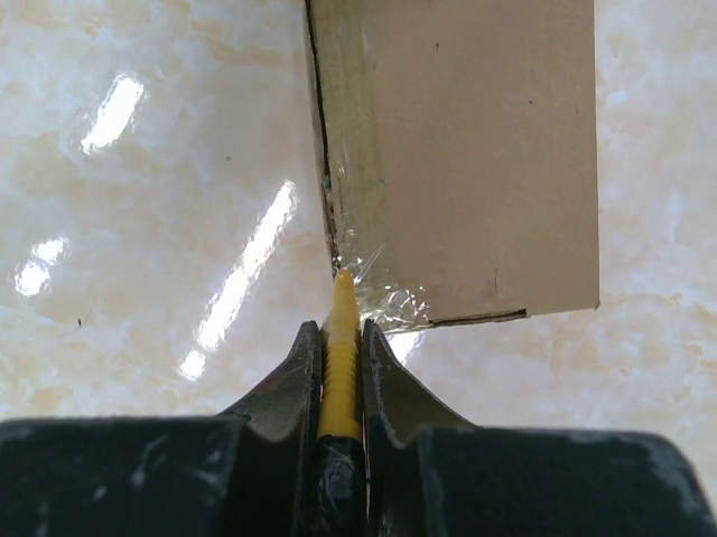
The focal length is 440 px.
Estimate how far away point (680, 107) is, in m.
0.244
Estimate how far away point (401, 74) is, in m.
0.199
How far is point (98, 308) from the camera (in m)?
0.238
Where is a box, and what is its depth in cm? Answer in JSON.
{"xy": [456, 103], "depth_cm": 20.3}
